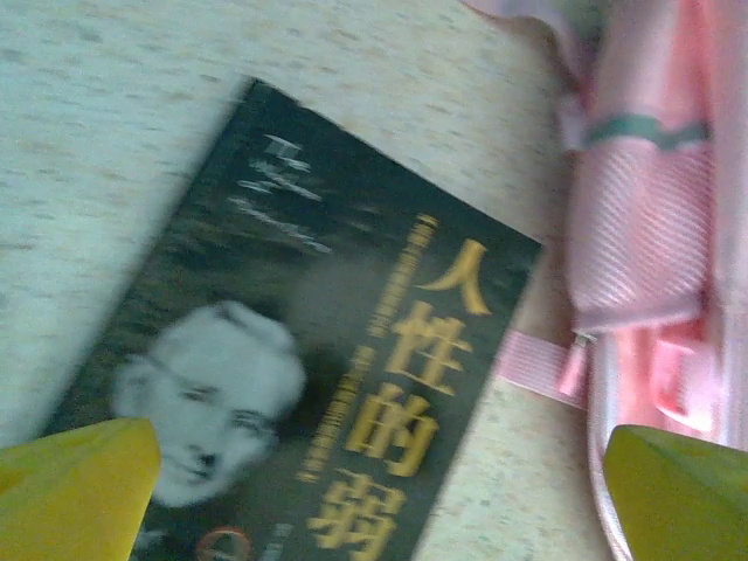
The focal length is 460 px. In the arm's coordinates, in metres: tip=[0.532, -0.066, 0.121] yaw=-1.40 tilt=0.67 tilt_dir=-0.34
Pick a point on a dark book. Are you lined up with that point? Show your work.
Dark book: pixel (327, 386)
Going straight down, the gripper lands at: (298, 390)
Offset right in the picture ≈ 0.012 m
Offset up in the picture ≈ 0.001 m
Picture right, in the arm's axes = (cos(yaw), sin(yaw)) = (cos(-1.40), sin(-1.40)) = (0.170, -0.985)
Picture up, in the arm's axes = (-sin(yaw), cos(yaw)) = (0.985, 0.170)
Move = offset right × picture right + offset up × picture up = 0.012 × (0.170, -0.985) + 0.001 × (0.985, 0.170) = (0.003, -0.012) m
Goal = tip + move = (0.532, -0.066) + (0.003, -0.012) = (0.535, -0.078) m
Length of the move = √(0.003² + (-0.012)²) = 0.012 m
Lined up (within 0.02 m)? 0.012 < 0.02, so yes
